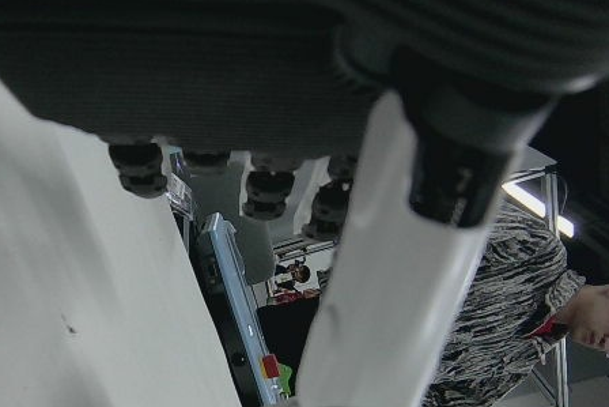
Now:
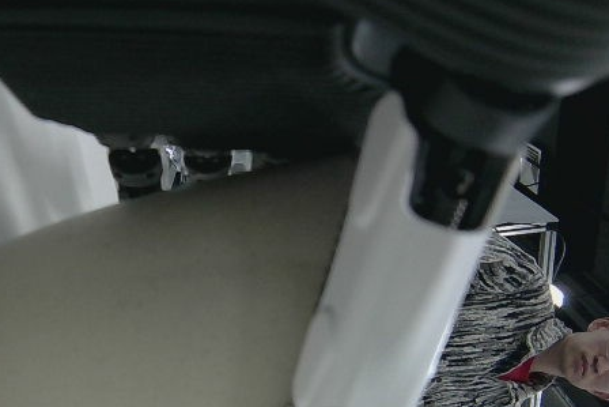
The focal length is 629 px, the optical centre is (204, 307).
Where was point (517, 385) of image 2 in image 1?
[541, 339]
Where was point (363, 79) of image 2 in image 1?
on the gripper
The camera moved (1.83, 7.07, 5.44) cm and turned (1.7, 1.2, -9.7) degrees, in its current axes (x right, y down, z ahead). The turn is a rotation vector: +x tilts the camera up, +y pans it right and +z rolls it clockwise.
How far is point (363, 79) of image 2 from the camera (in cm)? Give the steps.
Match in image 1: it moves with the camera, so can't triangulate
Estimated depth: about 8.2 cm
